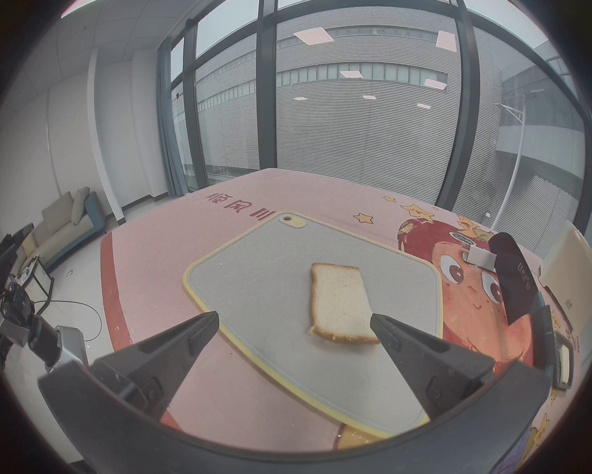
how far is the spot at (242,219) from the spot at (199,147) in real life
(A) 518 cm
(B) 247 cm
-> B
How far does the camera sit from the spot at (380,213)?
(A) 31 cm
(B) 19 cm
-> A
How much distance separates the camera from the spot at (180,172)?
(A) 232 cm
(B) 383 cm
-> A
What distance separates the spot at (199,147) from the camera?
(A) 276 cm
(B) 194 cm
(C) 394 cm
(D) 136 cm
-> B
